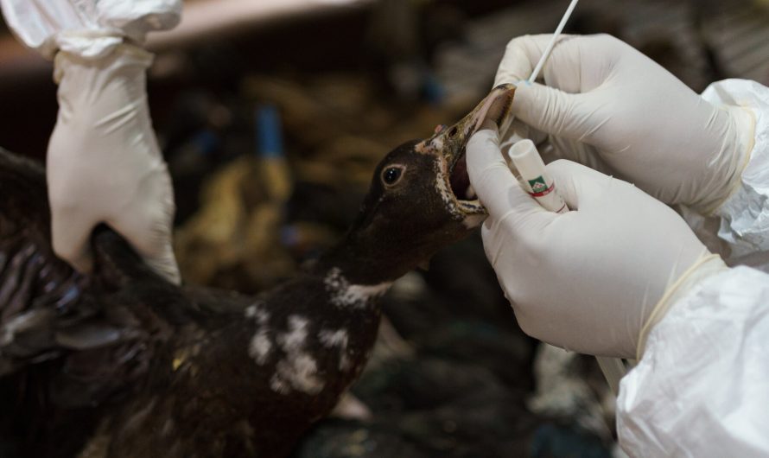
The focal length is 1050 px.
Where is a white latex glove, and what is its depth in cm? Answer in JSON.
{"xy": [583, 253], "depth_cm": 56.7}
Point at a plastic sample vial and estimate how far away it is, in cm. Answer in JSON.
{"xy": [536, 175], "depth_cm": 57.3}
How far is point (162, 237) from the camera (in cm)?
75.6
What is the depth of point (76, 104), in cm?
69.6
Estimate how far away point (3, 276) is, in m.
0.77
